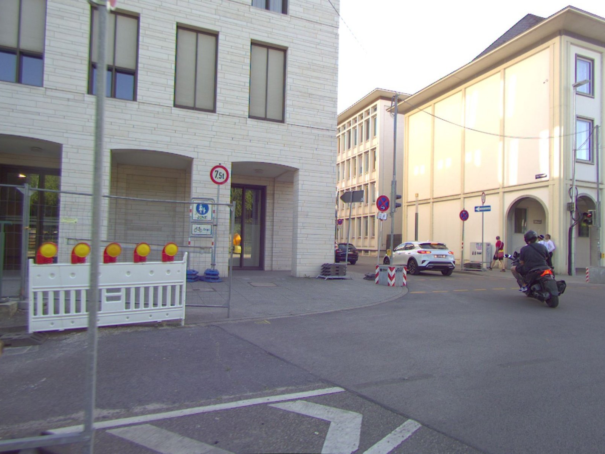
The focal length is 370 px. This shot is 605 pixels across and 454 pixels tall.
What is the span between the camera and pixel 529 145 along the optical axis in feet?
63.9

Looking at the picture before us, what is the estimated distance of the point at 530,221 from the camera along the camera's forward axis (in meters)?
22.2

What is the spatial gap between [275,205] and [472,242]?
1287 cm

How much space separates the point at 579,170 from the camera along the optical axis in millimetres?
18761

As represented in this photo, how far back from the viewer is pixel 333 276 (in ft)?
41.7

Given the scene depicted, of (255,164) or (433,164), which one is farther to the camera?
(433,164)

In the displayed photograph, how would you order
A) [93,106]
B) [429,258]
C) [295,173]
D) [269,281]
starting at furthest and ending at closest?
[429,258]
[295,173]
[269,281]
[93,106]

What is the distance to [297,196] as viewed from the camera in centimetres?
1301

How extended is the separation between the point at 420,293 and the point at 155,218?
386 inches

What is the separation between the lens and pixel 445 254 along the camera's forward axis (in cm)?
1578

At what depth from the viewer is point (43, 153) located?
41.0 feet

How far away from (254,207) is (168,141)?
7.57 metres

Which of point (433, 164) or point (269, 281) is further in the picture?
point (433, 164)

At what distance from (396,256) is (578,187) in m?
9.72

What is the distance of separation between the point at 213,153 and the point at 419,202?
62.7 feet

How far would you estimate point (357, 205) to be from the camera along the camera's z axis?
3971 centimetres

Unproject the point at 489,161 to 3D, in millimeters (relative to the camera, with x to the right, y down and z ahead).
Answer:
(10709, -3596, 21728)

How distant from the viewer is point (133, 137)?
11.0 m

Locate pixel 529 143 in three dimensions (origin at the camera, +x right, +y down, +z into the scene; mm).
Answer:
(11592, -4082, 19465)

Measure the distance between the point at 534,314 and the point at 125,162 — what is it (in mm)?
13193

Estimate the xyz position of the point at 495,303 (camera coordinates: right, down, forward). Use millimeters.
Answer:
(4330, 1652, 8504)

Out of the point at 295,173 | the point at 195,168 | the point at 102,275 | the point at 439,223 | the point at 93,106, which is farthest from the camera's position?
the point at 439,223
